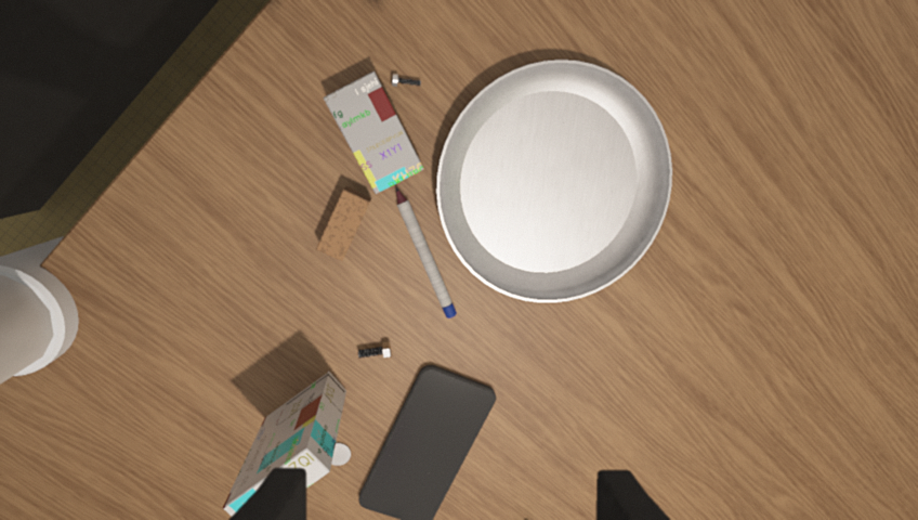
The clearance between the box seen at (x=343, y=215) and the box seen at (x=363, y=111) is 0.8cm.
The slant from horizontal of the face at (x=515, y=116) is 0 degrees.
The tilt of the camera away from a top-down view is 16 degrees.
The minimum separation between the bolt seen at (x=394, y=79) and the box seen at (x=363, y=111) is 0.7cm.
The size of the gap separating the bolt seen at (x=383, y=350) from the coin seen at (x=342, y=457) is 8.7cm.
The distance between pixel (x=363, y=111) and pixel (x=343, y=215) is 7.8cm.
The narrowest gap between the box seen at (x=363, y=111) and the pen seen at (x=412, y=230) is 0.5cm.
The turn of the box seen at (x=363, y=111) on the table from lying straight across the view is 64 degrees.
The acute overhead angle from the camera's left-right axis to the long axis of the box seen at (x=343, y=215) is 63 degrees.
